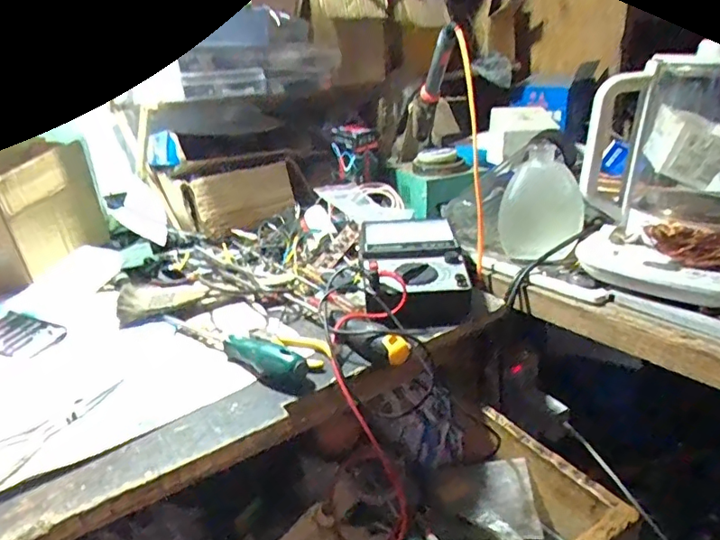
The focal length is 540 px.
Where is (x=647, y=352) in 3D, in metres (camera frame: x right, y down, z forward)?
(0.264, 0.076, 0.499)

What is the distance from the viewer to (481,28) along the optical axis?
1.034 m

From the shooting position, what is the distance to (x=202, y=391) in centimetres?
46.9

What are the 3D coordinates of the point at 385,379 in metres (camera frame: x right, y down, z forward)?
(0.029, 0.123, 0.608)

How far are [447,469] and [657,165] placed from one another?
1.556 ft

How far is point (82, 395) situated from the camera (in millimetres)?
467

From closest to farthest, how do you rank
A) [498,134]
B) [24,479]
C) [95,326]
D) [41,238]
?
1. [24,479]
2. [95,326]
3. [41,238]
4. [498,134]

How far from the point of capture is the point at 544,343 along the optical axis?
2.212ft

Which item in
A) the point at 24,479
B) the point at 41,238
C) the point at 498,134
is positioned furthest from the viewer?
the point at 498,134

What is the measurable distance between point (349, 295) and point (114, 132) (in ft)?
1.777

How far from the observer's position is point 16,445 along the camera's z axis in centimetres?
41.6

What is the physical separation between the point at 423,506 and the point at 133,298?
36.9 cm

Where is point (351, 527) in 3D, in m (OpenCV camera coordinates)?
(-0.008, 0.247, 0.522)

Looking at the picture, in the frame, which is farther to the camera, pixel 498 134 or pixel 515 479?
pixel 498 134

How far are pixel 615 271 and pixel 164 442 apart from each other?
1.440ft

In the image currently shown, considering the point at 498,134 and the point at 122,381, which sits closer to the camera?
the point at 122,381

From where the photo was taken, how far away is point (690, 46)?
21.52 inches

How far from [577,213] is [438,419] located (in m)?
0.277

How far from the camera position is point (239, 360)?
0.498m

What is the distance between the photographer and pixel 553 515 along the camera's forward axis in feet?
1.642

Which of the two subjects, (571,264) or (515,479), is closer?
(515,479)

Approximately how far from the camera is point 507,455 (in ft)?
1.713

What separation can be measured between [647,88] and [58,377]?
0.633m
